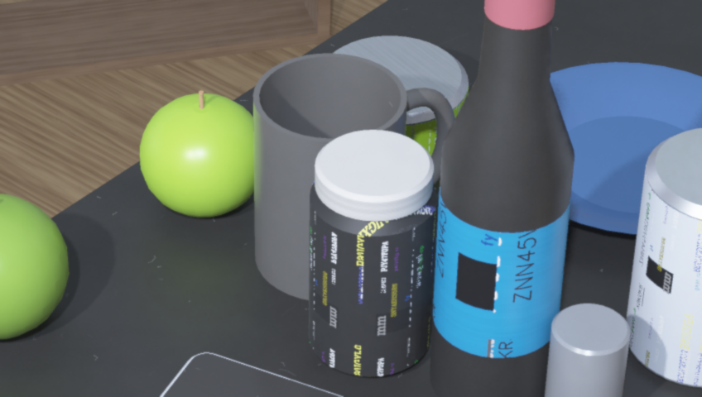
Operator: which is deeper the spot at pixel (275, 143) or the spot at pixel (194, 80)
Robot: spot at pixel (194, 80)
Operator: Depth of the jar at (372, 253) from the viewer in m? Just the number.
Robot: 1.012
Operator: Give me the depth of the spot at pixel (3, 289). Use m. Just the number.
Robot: 1.042
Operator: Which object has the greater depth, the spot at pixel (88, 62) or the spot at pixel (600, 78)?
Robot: spot at pixel (88, 62)
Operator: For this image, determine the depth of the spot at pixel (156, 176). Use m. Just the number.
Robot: 1.136
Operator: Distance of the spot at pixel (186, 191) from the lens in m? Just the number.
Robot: 1.131
